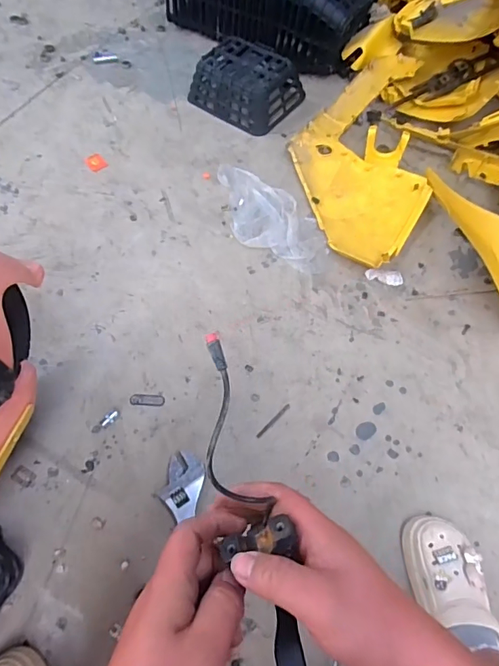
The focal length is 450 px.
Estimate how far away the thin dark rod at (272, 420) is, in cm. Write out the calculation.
Edge pixels: (289, 404), (256, 438)
Actual span ≈ 9.5 cm
Apparent span = √((289 - 256)² + (438 - 404)²) = 47 px
Distance = focal length · actual span / apparent span = 450 · 9.5 / 47 = 91.0 cm
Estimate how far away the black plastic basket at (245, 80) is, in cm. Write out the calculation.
Edge pixels: (201, 56), (298, 106)
Actual span ≈ 34.2 cm
Apparent span = √((298 - 201)² + (106 - 56)²) = 109 px
Distance = focal length · actual span / apparent span = 450 · 34.2 / 109 = 141.2 cm
